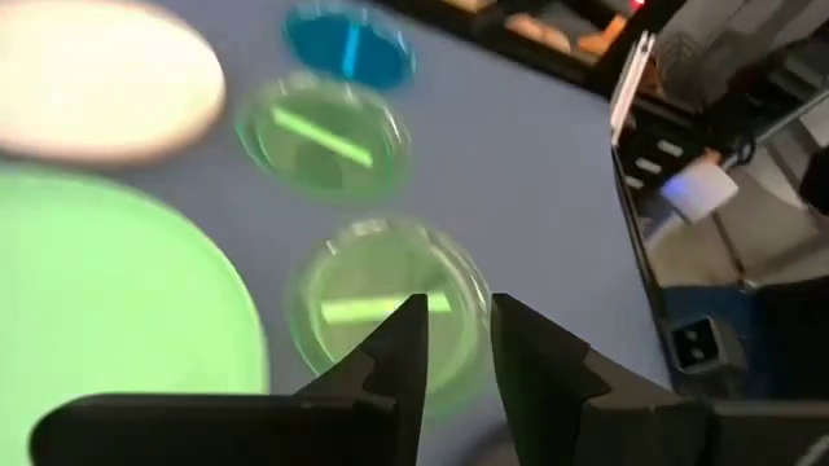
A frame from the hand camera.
Depth reading at the small green plate at column 377, row 304? No need to be exact. Tell me briefly.

The depth is 12 inches.

Is the small green plate at column 377, row 304 located at the right of the gripper, in this picture?

No

